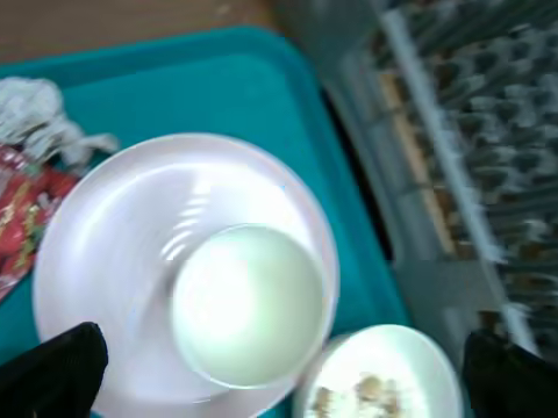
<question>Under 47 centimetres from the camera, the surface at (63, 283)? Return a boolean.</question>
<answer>true</answer>
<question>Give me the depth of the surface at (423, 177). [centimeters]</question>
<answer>24.4</answer>
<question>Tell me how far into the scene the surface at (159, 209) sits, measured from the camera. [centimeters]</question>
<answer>25.4</answer>
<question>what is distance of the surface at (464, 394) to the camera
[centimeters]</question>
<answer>27.3</answer>
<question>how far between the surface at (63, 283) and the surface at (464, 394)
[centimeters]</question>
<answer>28.3</answer>
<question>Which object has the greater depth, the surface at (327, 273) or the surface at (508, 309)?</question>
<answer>surface at (327, 273)</answer>
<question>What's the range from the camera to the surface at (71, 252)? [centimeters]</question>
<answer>22.4</answer>
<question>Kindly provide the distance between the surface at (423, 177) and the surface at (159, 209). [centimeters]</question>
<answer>17.6</answer>
